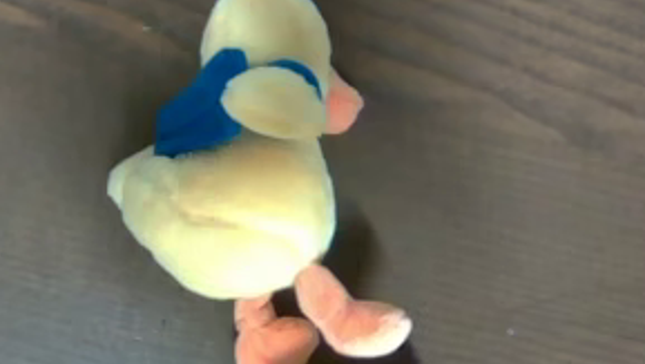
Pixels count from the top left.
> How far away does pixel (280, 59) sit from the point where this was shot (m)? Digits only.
0.246
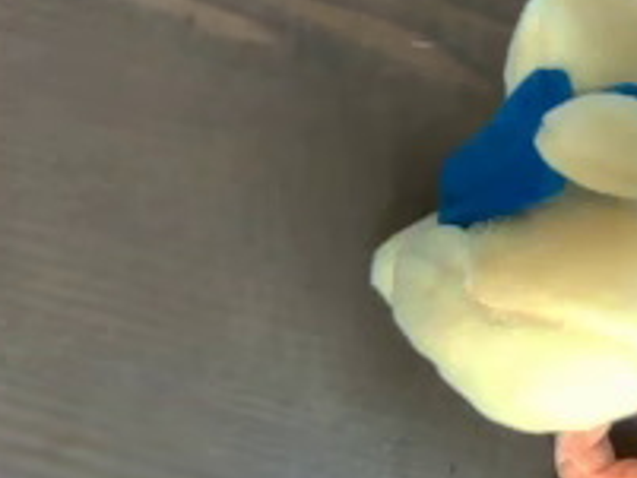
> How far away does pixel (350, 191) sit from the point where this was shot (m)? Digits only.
0.295
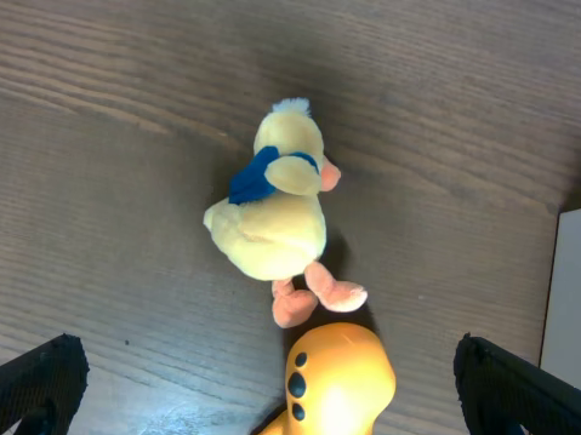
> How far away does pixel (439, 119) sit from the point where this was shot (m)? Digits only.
0.328
